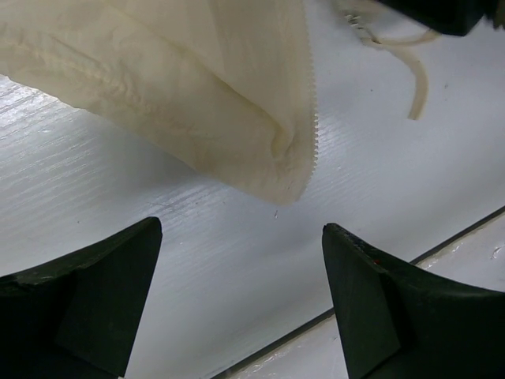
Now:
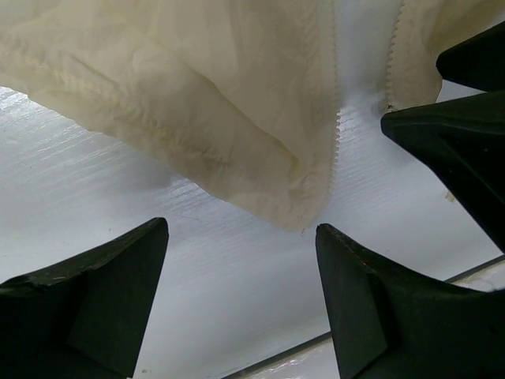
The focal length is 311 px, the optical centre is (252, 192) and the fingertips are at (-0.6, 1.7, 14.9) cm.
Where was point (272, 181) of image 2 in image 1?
[258, 153]
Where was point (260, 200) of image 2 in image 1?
[248, 172]
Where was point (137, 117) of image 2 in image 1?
[121, 93]
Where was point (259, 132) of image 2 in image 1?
[242, 102]
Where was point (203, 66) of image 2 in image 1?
[182, 40]
